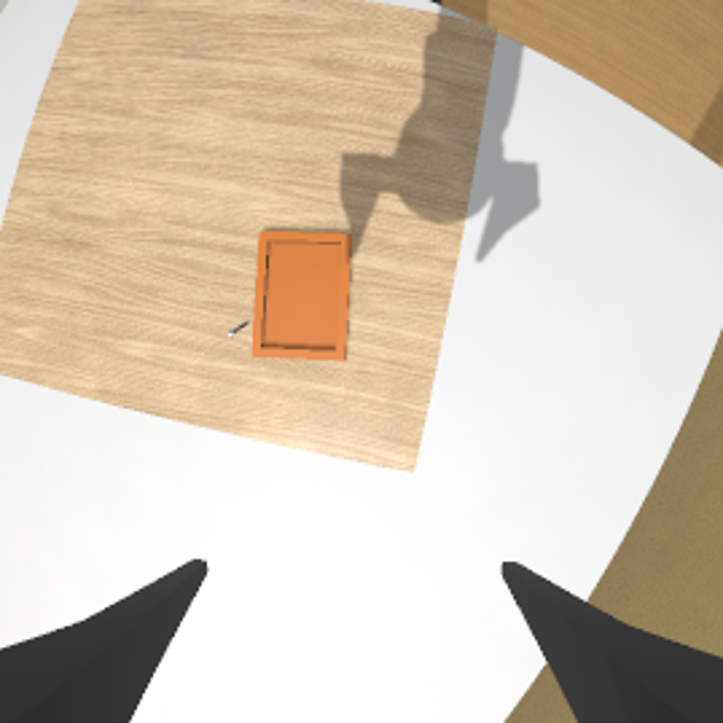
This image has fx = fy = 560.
The camera's distance to the surface at 291,528 comes out to 17.0 inches.
The tray at 302,294 lies roughly 12.0 inches from the fingertips.
The surface at 240,176 is located 14.4 inches from the end effector's fingertips.
Lining my fingers up with the surface at 243,503 takes a sideways move of 3.5 inches left.
